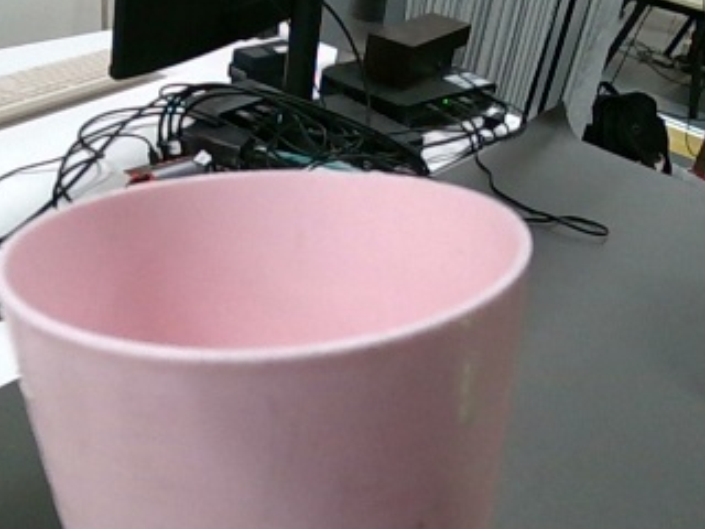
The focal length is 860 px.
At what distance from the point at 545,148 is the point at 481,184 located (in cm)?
20.9

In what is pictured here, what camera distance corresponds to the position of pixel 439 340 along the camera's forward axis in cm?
8.9

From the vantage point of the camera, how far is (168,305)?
0.139 m

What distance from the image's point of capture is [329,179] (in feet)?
0.480

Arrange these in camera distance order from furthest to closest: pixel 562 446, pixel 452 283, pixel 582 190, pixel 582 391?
pixel 582 190 > pixel 582 391 > pixel 562 446 > pixel 452 283

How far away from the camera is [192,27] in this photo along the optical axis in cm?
100.6

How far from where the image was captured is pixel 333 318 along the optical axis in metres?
0.148

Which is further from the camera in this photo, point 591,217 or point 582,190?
point 582,190

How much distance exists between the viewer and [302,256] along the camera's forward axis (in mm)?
148

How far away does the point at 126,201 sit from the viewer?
0.132 metres

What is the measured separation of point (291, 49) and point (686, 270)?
570mm

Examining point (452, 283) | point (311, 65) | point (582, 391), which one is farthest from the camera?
point (311, 65)

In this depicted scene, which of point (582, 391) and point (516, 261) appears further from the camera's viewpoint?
point (582, 391)

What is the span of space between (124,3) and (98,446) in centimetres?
86.4

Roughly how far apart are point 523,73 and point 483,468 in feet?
4.589

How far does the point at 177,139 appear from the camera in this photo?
108.9cm

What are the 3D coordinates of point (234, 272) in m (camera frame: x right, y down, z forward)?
(-0.020, 0.001, 0.145)

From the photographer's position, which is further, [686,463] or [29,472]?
[686,463]

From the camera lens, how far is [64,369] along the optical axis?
0.089 metres

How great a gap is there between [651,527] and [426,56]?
88.2cm

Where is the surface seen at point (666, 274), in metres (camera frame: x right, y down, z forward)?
(0.384, 0.013, 1.044)

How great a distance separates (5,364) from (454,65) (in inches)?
38.96

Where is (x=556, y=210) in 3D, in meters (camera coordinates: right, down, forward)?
(0.273, -0.071, 1.151)
